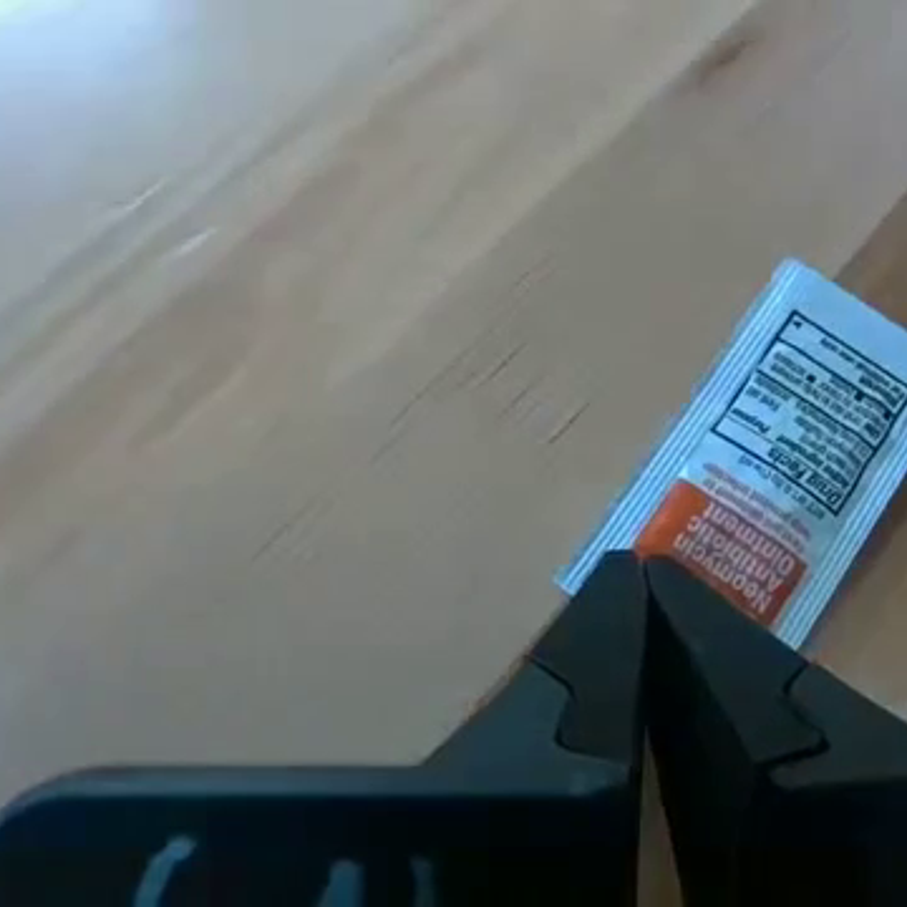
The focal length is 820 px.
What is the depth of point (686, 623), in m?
0.084
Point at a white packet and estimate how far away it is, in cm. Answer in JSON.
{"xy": [757, 495], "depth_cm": 9.6}
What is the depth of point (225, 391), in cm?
9.1
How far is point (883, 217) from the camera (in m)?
0.106
